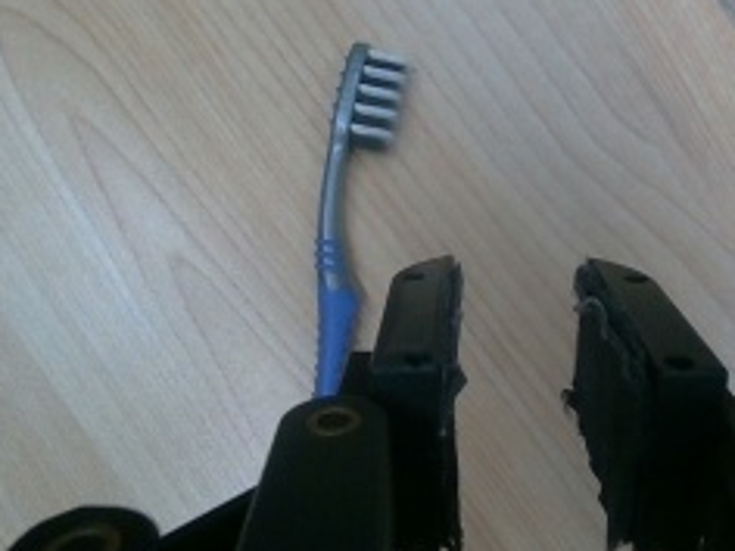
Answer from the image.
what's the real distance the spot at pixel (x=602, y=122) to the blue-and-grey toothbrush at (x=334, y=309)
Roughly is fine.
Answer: About 10 centimetres.
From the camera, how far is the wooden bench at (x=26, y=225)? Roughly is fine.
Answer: About 20 centimetres from the camera.
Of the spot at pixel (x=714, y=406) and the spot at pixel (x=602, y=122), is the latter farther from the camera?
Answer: Yes.
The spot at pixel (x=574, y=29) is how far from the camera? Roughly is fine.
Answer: 20 centimetres.
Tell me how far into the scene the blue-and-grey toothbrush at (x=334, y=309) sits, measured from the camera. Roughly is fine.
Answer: About 18 centimetres from the camera.
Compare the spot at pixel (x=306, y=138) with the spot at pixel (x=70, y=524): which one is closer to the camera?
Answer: The spot at pixel (x=70, y=524) is closest.
